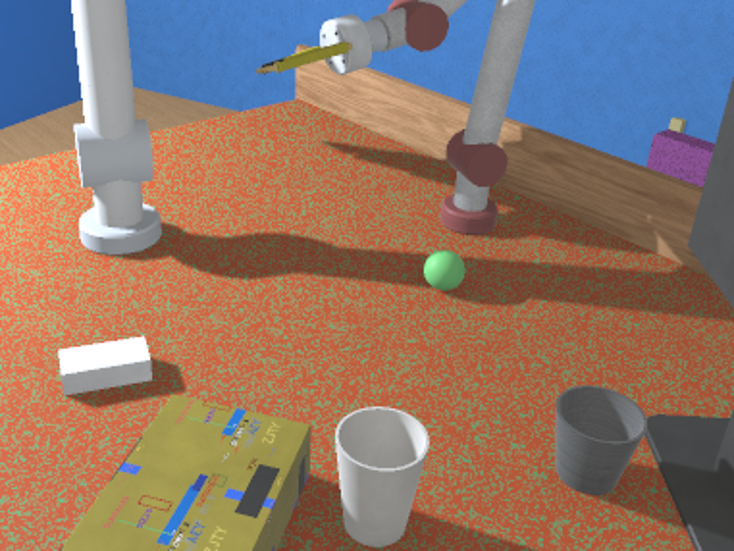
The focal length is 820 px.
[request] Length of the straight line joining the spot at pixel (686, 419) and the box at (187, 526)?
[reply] around 0.572 m
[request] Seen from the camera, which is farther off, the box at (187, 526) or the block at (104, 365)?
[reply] the block
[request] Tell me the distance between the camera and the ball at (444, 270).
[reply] around 1.143 m
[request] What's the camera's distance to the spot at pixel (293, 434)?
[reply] around 0.803 m
